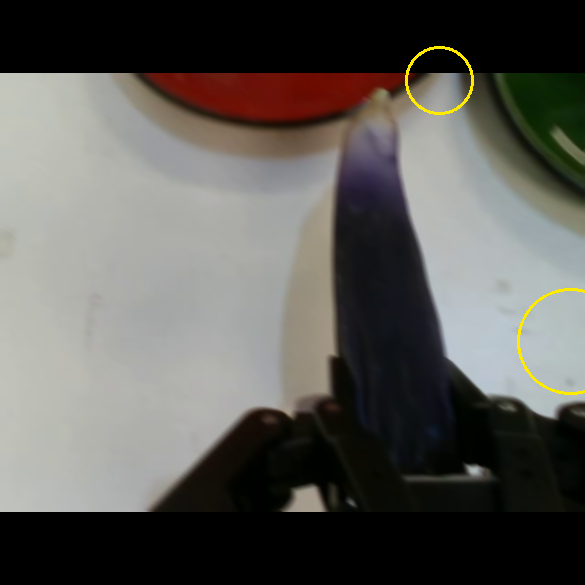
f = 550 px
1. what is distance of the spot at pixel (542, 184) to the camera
~0.323 m
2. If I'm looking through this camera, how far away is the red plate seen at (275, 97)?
~0.337 m
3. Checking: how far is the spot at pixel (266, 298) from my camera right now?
~0.324 m
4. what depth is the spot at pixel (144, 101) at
~0.362 m
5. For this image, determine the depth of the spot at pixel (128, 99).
~0.363 m
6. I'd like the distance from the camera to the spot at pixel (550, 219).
~0.317 m
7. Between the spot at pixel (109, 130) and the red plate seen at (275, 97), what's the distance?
~0.111 m
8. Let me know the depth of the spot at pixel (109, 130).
~0.360 m
